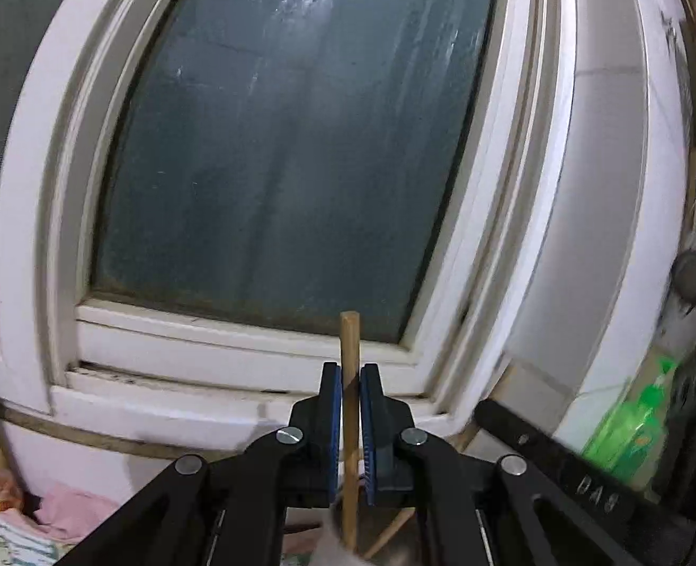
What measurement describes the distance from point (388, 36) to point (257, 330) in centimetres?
32.7

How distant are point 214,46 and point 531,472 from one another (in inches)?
13.29

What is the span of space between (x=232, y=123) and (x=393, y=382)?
0.315 meters

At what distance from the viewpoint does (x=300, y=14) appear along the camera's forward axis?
229 mm

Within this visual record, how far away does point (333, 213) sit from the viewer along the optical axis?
0.305m

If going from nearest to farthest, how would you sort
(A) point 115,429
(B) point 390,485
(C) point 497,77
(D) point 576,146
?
(B) point 390,485
(A) point 115,429
(D) point 576,146
(C) point 497,77

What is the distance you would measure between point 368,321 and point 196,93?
28.7 cm

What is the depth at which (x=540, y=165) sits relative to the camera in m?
0.275

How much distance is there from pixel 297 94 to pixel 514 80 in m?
0.264

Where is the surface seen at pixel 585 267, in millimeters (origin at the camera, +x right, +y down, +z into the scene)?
(224, -15, 247)

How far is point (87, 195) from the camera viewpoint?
0.548ft

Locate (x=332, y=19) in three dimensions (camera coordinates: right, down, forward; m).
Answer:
(-0.014, -0.259, 0.242)

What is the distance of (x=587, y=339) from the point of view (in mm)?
235

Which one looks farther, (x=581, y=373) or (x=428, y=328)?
(x=428, y=328)

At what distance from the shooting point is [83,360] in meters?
0.207

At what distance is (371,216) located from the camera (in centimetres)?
32.1

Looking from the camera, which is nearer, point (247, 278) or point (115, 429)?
point (115, 429)

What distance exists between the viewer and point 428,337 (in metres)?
0.363

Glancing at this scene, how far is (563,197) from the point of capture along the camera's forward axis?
0.910 feet

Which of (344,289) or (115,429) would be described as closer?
(115,429)

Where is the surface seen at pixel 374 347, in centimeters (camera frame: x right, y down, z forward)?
(2.9, 6.9, 34.4)

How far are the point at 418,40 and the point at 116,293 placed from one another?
1.312 feet

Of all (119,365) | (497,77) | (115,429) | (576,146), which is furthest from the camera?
(497,77)
